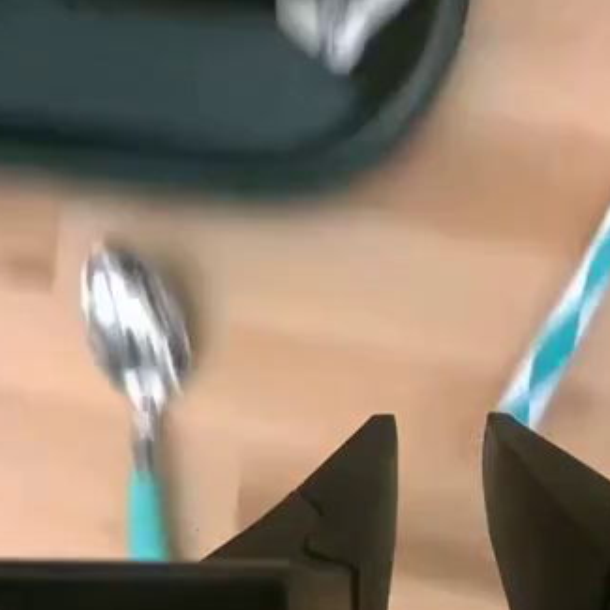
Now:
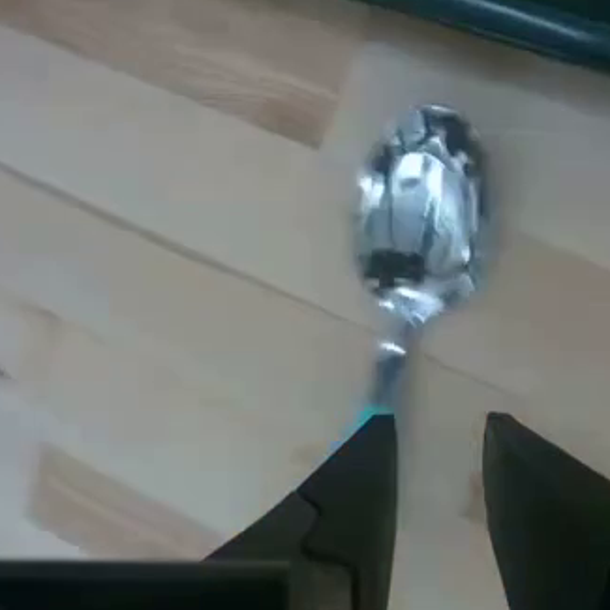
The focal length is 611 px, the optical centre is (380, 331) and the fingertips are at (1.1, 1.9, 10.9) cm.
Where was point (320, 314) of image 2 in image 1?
[84, 412]
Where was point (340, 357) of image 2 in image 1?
[108, 442]
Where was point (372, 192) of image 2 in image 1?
[95, 311]
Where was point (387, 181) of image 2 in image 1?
[109, 299]
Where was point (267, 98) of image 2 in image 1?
[6, 255]
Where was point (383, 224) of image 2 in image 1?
[106, 334]
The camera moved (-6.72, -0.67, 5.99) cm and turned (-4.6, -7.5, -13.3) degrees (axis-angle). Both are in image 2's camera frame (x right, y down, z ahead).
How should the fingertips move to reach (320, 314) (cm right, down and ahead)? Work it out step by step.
In image 1: (84, 412)
Lens distortion: small
Corrected for the turn = (84, 412) rotated by (4.6, 7.5, 13.3) degrees = (173, 303)
Parallax in x = 173 - 320 = -147 px
Pixels from centre = 173 - 380 = -207 px
Depth = (focal length * move right - pixels from centre * move ahead) / parallax = (611 * (-6.72) - (-207) * 5.99) / (-147) = (-4105.92 - (-1239.93)) / (-147) = -2865.99 / (-147) = 19.5 cm
Right of the camera = (x - centre x) * depth / focal length = (320 - 380) * 19.5 / 611 = -1.9 cm
Down from the camera = (y - centre y) * depth / focal length = (314 - 331) * 19.5 / 611 = -0.5 cm
Offset = (right, down, depth) - fingertips = (-1.9, -0.5, 19.5) - (1.1, 1.9, 10.9) = (-3.0, -2.4, 8.6) cm
Would closing now pinch that exact spot? no
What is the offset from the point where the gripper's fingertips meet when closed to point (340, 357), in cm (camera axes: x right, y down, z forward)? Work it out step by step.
In image 1: (108, 442)
Lens distortion: small
Corrected for the turn = (108, 442) rotated by (4.6, 7.5, 13.3) degrees = (189, 335)
Parallax in x = 189 - 340 = -151 px
Pixels from centre = 189 - 380 = -191 px
Depth = (focal length * move right - pixels from centre * move ahead) / parallax = (611 * (-6.72) - (-191) * 5.99) / (-151) = (-4105.92 - (-1144.09)) / (-151) = -2961.83 / (-151) = 19.6 cm
Right of the camera = (x - centre x) * depth / focal length = (340 - 380) * 19.6 / 611 = -1.3 cm
Down from the camera = (y - centre y) * depth / focal length = (357 - 331) * 19.6 / 611 = 0.8 cm
Offset = (right, down, depth) - fingertips = (-1.3, 0.8, 19.6) - (1.1, 1.9, 10.9) = (-2.4, -1.1, 8.7) cm
Would closing now pinch that exact spot? no
